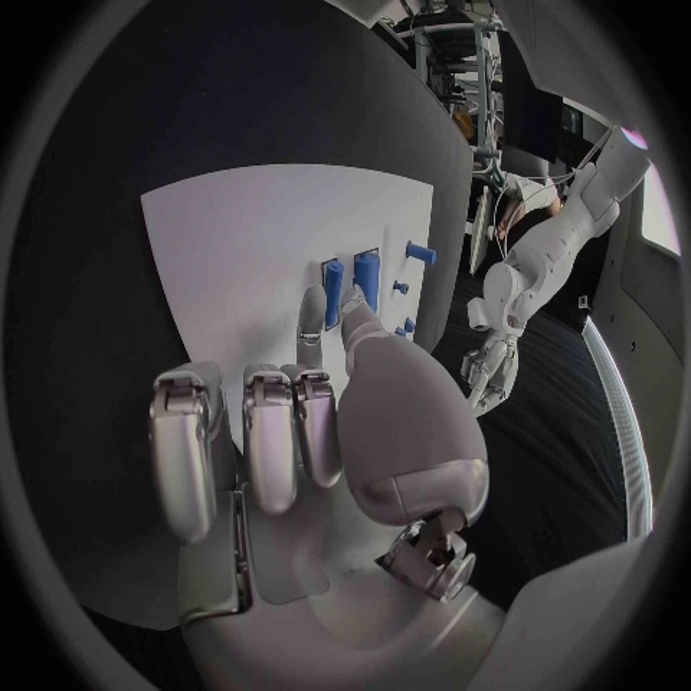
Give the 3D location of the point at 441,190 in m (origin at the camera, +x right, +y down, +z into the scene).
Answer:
(0.218, -0.268, 0.337)

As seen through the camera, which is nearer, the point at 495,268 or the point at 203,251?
the point at 203,251

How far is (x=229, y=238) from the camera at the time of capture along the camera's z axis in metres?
0.110

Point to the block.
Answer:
[333,287]

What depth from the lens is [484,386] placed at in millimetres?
308

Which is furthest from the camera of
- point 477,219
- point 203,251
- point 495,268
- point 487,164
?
point 477,219

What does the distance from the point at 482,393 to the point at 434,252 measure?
0.258 metres

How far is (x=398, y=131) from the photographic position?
0.628 feet

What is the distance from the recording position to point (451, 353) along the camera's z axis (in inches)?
48.78

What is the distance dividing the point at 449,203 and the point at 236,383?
0.536 m

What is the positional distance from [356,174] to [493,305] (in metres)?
0.317

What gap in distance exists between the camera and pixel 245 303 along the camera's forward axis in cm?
13.4

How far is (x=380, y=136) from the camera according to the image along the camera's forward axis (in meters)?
0.175

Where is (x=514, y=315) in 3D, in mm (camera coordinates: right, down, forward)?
(330, -45, 279)

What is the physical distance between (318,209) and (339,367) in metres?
0.155

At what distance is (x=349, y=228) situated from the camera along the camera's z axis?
7.31 inches

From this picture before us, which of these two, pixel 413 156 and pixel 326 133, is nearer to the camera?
pixel 326 133

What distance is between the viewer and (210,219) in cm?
9.7
